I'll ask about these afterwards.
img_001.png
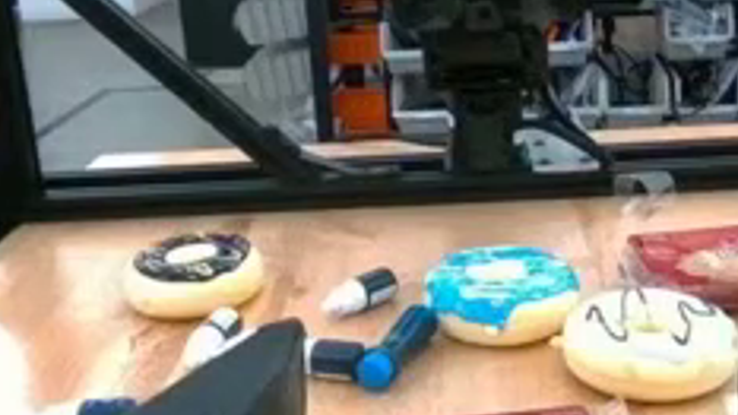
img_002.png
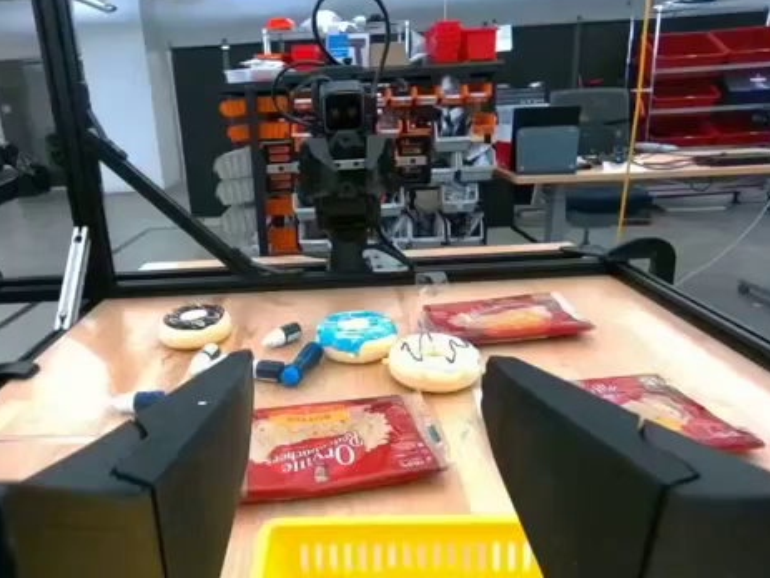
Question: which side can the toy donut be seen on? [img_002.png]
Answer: left

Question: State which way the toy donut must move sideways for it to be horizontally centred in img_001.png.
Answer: left

